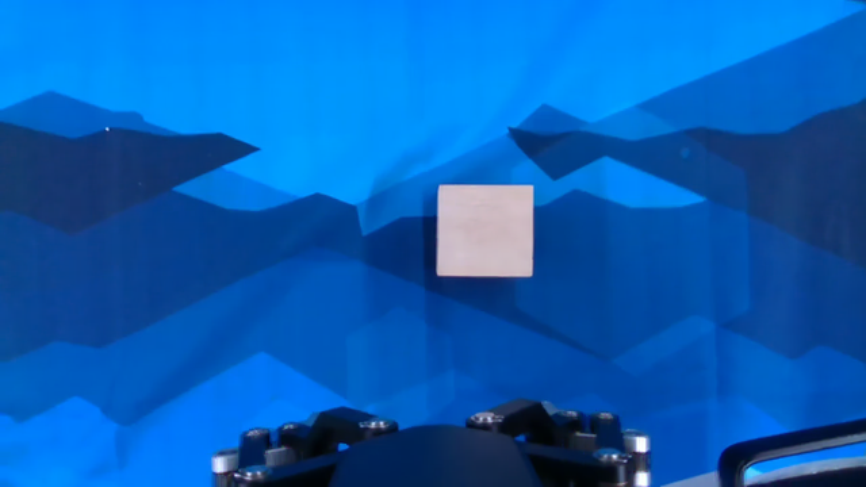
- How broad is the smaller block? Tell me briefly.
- The smaller block measures 6.0 centimetres across.
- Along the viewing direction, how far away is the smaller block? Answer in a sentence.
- From the viewpoint of this photo, the smaller block is 38.7 centimetres away.
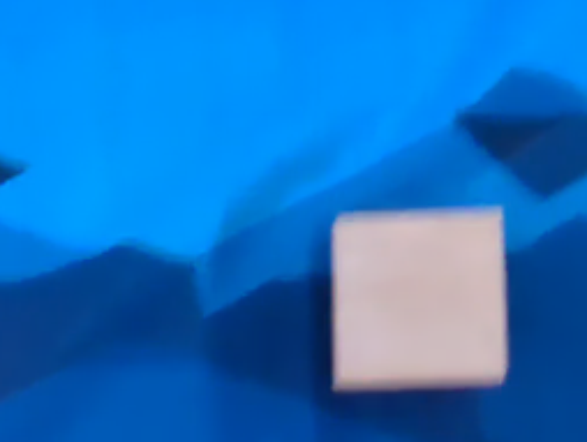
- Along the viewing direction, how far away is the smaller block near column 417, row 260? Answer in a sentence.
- From the viewpoint of this photo, the smaller block near column 417, row 260 is 37.5 centimetres away.
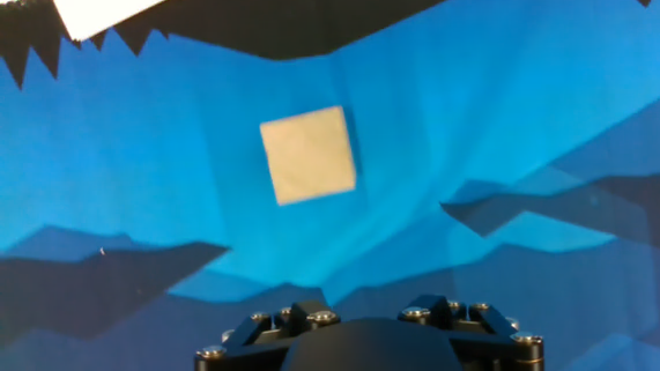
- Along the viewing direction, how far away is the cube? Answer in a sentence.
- From the viewpoint of this photo, the cube is 37.4 centimetres away.
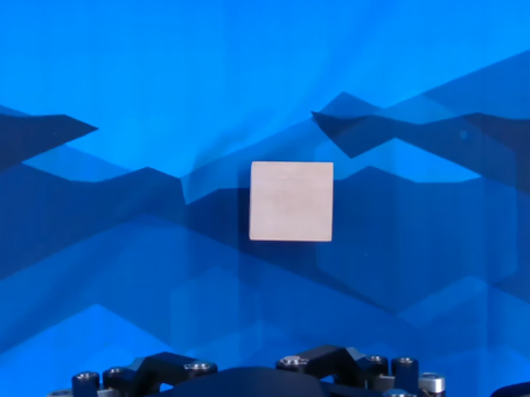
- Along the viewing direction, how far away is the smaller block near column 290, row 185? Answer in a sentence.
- From the viewpoint of this photo, the smaller block near column 290, row 185 is 39.1 centimetres away.
